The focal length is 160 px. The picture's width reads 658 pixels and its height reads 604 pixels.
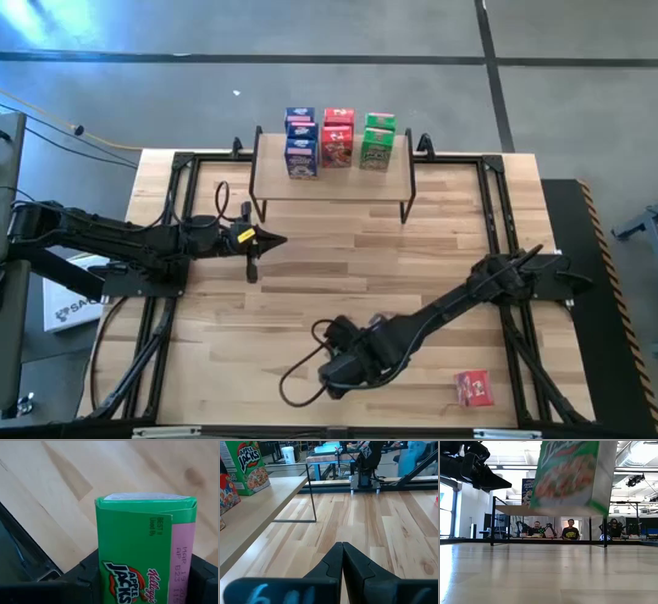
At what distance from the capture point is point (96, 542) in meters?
0.256

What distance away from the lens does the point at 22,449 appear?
0.884ft

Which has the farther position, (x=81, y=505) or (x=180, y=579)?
(x=81, y=505)

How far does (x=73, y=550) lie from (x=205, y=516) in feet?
0.678

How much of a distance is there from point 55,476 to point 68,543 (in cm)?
10.8

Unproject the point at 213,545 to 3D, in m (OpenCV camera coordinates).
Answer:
(0.150, 0.034, 0.219)

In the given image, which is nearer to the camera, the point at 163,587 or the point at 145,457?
the point at 163,587

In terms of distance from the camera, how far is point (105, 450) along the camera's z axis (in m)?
0.241

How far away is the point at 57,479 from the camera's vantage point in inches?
10.29

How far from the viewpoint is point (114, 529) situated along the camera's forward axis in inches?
2.55

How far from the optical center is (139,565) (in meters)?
0.065

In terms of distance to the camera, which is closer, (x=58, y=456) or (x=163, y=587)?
(x=163, y=587)

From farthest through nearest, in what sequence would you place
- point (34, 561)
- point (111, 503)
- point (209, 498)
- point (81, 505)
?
1. point (34, 561)
2. point (81, 505)
3. point (209, 498)
4. point (111, 503)

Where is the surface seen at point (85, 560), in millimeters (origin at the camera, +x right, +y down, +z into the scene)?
(-11, 18, 78)

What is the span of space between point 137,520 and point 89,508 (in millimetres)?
198

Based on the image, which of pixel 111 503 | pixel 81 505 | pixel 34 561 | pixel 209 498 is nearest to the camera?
pixel 111 503

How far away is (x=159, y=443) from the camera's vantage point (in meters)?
0.223

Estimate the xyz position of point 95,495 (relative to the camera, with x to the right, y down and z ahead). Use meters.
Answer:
(-0.020, -0.041, 0.250)

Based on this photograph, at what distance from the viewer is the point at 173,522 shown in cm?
5.9

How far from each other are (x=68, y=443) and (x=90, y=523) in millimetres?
126

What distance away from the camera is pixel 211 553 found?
0.721 feet

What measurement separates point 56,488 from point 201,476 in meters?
0.217
